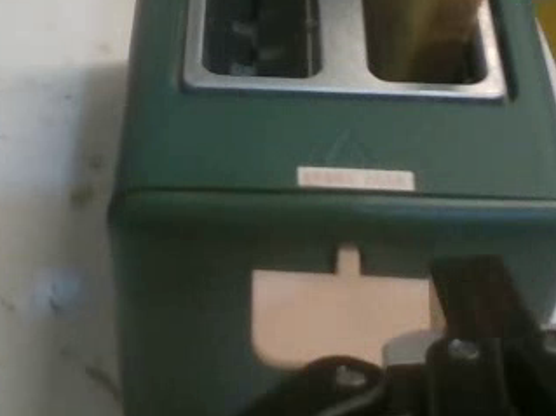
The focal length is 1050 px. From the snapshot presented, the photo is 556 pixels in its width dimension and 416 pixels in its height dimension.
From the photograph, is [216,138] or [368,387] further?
[216,138]

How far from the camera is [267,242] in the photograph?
27.6 centimetres

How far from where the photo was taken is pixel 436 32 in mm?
315

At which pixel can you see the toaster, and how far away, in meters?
(332, 126), 0.286 meters

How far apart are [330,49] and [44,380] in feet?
0.607

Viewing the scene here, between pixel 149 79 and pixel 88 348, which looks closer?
pixel 149 79

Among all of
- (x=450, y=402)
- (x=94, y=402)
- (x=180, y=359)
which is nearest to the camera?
(x=450, y=402)

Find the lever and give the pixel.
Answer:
[323,317]

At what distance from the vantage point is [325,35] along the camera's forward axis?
1.015ft

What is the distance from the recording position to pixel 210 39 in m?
0.315

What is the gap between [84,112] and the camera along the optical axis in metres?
0.497

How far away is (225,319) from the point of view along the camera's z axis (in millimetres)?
304

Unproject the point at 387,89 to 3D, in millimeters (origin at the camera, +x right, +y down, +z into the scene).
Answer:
(31, -34, 296)

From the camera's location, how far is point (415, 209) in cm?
27.2

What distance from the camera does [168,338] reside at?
31.3 centimetres

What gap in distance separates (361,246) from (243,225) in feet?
0.105

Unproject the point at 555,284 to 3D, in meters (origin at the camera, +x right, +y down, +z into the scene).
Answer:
(0.077, 0.021, 0.294)

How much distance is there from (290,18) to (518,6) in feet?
0.432

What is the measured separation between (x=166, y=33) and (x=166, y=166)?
1.99 inches
